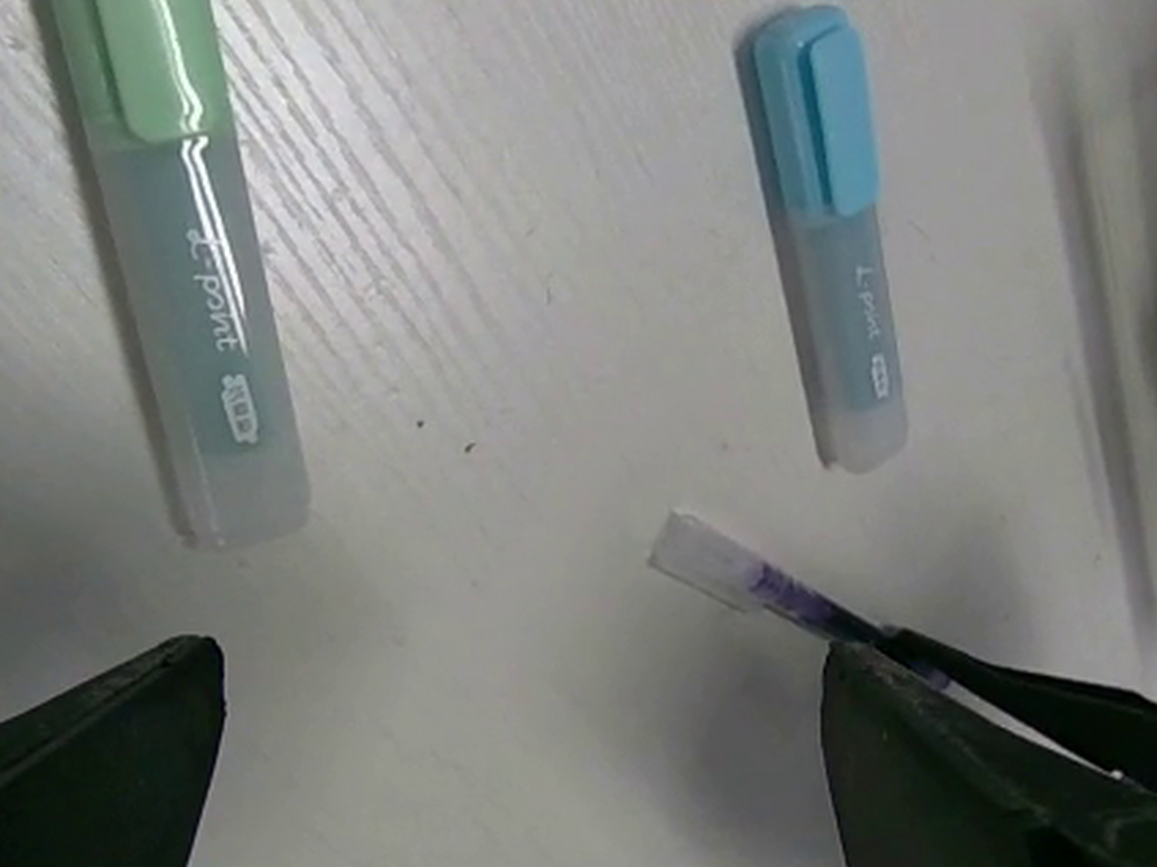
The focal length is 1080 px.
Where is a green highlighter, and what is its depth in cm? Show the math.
Pixel: (165, 231)
Edges: (105, 216), (246, 185)
Apparent span = sqrt((246 - 105)**2 + (216 - 185)**2) = 144 px
Physical span ~ 2.3 cm
Depth = focal length * physical span / apparent span = 1080 * 2.3 / 144 = 17.2 cm
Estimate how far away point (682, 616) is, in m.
0.29
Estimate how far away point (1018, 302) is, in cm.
32.4
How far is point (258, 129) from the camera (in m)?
0.19
